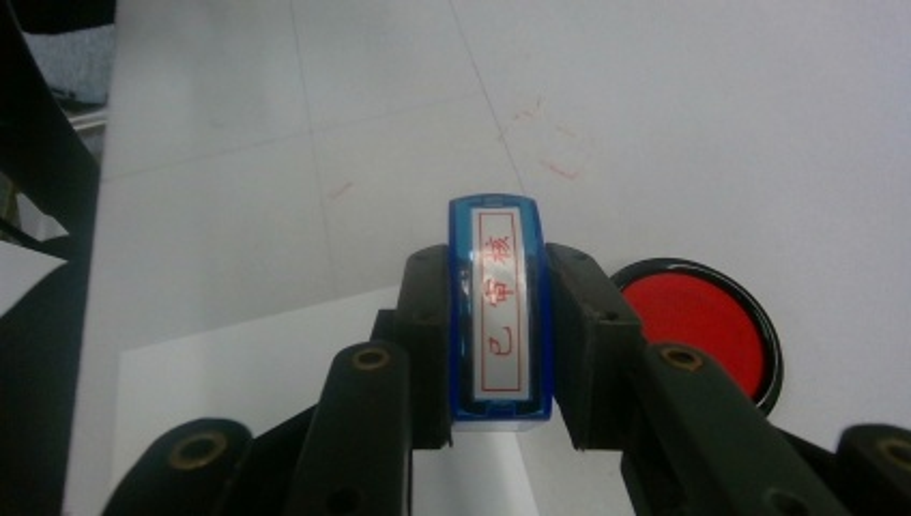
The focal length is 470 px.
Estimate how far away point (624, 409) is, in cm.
7.6
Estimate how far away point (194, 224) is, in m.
0.216
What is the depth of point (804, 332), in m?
0.180
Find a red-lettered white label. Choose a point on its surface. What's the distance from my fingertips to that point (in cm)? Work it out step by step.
Where the fingertips would meet: at (491, 293), depth ≈ 11.2 cm
Red-lettered white label: at (497, 246), depth ≈ 9.3 cm
Ahead = object depth - fingertip depth = 9.3 - 11.2 = -1.9 cm
Right of the fingertips ≈ 0.0 cm
Down from the fingertips ≈ -1.1 cm
Total distance = √(ahead² + right² + down²) = √((-1.9)² + 0.0² + (-1.1)²) = 2.2 cm
